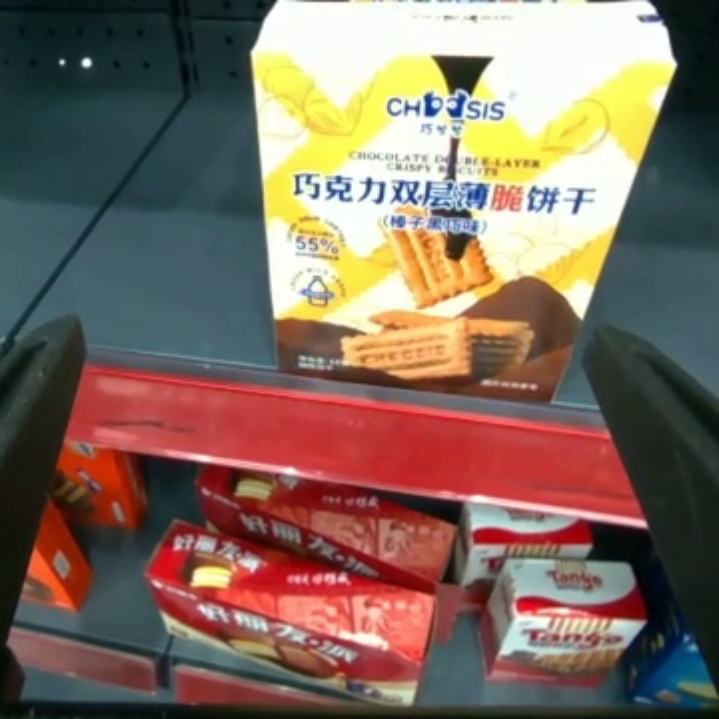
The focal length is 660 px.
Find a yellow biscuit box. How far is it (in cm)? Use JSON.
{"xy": [458, 116], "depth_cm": 18.3}
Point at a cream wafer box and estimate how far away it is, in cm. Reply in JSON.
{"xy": [564, 618], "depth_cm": 47.1}
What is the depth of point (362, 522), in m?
0.550
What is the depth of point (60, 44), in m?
0.483
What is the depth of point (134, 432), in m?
0.294
